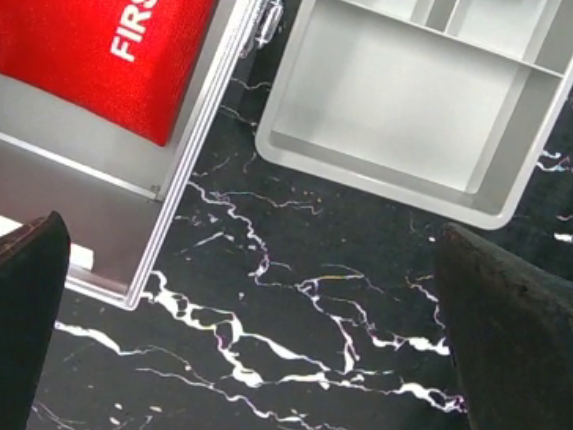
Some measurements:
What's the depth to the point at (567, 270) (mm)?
390 mm
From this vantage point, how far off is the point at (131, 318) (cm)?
38.3 cm
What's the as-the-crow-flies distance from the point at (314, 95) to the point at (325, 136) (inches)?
1.0 in
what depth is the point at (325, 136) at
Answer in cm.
34.8 cm
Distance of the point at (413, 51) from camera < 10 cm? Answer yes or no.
no
